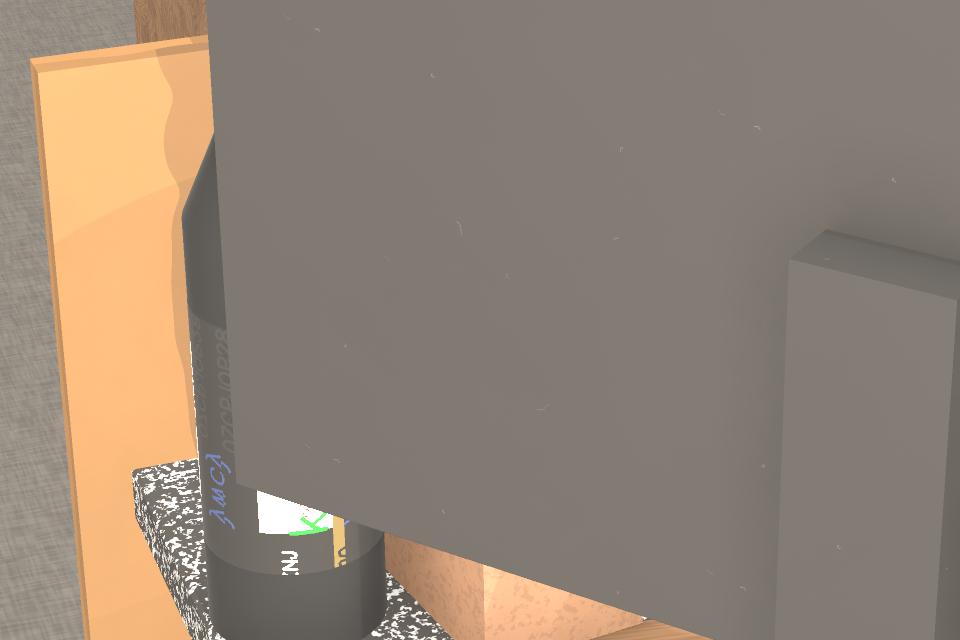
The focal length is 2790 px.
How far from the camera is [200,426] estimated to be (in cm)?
113.5

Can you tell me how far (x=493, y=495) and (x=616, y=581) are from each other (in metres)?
0.054

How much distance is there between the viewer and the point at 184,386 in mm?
1412

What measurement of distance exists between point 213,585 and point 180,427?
264mm

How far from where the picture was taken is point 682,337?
91.0 cm

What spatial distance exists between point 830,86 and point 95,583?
70.6 centimetres

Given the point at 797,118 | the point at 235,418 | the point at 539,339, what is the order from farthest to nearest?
the point at 235,418 > the point at 539,339 > the point at 797,118

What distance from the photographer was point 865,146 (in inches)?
33.20

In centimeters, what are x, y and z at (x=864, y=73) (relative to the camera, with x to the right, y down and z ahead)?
(11.5, -7.4, 83.3)

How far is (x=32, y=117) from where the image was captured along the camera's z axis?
363.8cm

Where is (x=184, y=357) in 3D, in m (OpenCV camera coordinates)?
(-0.149, 0.019, 1.405)

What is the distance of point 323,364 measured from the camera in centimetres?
100.4

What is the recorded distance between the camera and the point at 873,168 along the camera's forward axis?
2.771ft

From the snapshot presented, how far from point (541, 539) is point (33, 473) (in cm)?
188.3

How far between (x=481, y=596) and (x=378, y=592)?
0.061m

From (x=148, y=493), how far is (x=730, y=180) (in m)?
0.483

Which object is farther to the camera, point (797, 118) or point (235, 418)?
point (235, 418)

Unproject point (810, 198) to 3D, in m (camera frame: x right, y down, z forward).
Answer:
(0.102, -0.038, 0.861)

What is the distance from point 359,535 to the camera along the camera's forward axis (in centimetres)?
114.7

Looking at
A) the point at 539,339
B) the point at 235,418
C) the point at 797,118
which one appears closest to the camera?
the point at 797,118

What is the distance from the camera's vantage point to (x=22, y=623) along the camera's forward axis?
2553 mm

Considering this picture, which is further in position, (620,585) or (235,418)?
(235,418)
